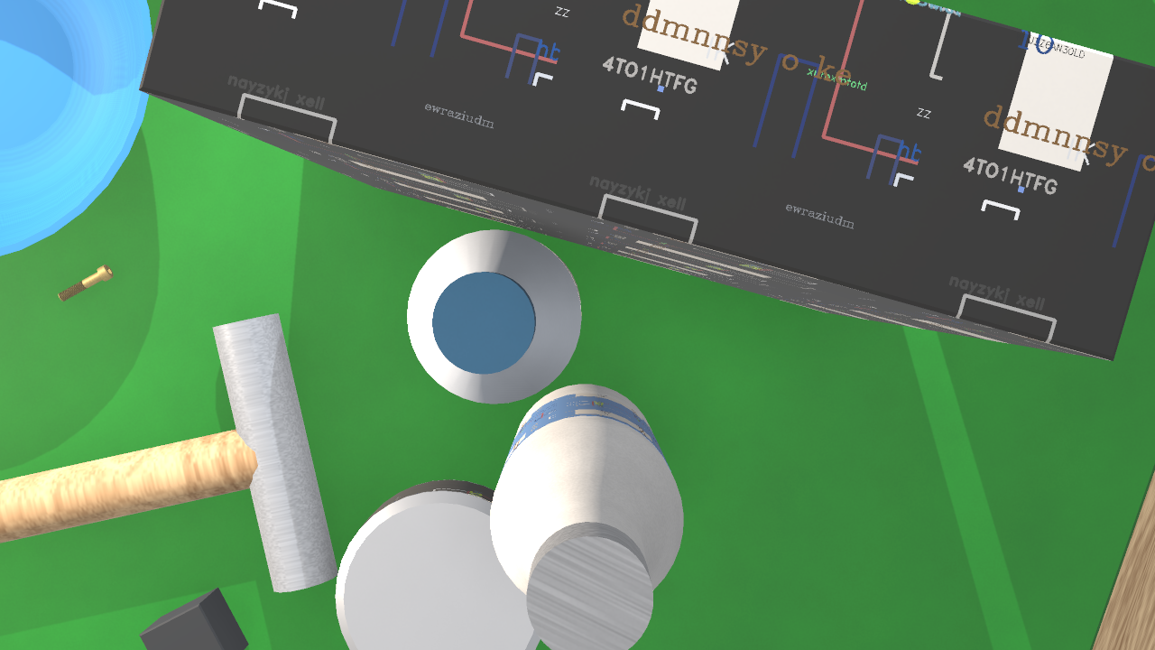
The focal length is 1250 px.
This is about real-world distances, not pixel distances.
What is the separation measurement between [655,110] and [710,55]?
15mm

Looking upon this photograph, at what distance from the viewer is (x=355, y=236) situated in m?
0.52

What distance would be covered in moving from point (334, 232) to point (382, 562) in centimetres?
13.7

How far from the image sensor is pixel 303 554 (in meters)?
0.50

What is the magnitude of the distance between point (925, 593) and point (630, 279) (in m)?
0.18

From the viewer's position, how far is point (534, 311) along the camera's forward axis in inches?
14.83

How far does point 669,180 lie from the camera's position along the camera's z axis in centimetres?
24.0

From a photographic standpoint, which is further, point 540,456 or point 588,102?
point 540,456

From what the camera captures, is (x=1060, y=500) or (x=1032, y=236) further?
(x=1060, y=500)

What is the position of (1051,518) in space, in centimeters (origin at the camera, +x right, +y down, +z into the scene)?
(20.0, 8.1, 52.7)

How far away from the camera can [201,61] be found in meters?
0.24

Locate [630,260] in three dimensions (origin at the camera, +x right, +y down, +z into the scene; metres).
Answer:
(0.022, -0.027, 0.522)

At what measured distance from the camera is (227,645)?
1.663 feet

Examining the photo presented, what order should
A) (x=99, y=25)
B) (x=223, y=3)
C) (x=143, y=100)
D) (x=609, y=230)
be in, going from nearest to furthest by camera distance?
(x=223, y=3), (x=609, y=230), (x=143, y=100), (x=99, y=25)

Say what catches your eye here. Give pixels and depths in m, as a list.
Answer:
- bolt [87, 283]: 0.517 m
- bottle [494, 316]: 0.366 m

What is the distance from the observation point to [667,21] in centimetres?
23.8

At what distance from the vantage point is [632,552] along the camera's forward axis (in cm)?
29.5

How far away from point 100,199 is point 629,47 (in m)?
0.35
